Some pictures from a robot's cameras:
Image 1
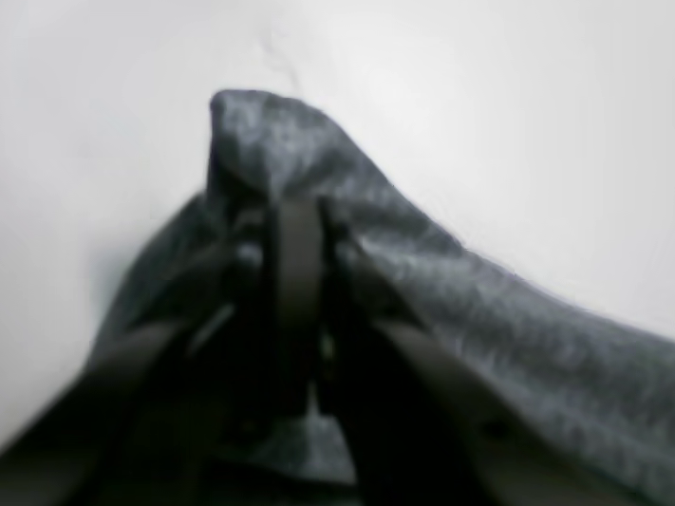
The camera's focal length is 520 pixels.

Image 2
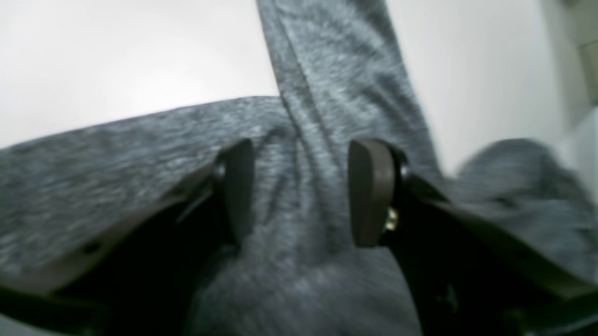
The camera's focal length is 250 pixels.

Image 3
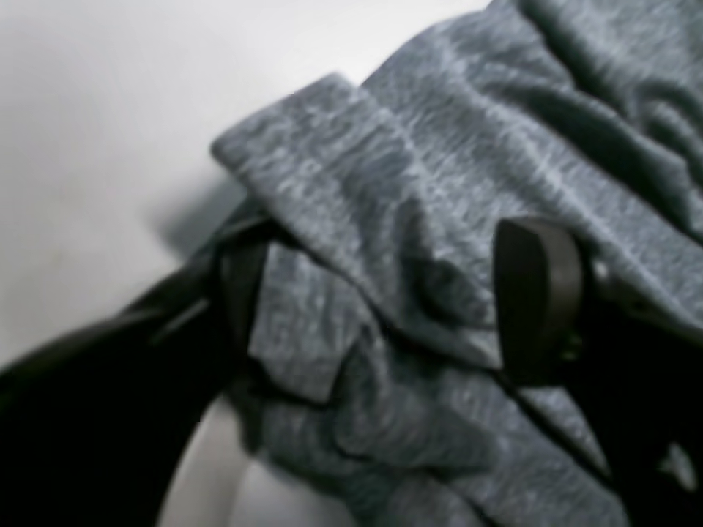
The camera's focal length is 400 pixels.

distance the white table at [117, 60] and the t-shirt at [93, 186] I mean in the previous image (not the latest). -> Best guess: 6.0 centimeters.
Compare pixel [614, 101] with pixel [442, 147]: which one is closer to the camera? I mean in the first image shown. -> Going with pixel [442, 147].
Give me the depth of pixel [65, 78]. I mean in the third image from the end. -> About 18.1 centimeters from the camera.
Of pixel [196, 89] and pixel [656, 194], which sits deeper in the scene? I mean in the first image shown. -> Pixel [656, 194] is further.
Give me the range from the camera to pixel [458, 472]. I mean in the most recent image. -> 12.8 centimeters or so.
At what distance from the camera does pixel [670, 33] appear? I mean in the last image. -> It's about 20.3 centimeters away.
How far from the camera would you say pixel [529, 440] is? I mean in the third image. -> It's about 12.9 centimeters away.
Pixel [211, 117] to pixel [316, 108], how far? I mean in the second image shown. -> About 6.2 centimeters, straight-line.
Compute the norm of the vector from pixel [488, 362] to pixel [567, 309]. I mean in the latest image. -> I get 5.4 centimeters.
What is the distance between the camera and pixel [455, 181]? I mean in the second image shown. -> Its depth is about 19.4 centimeters.
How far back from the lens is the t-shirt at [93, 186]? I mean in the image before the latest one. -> Close to 10.7 centimeters.
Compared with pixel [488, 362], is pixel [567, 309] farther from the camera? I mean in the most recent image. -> nope
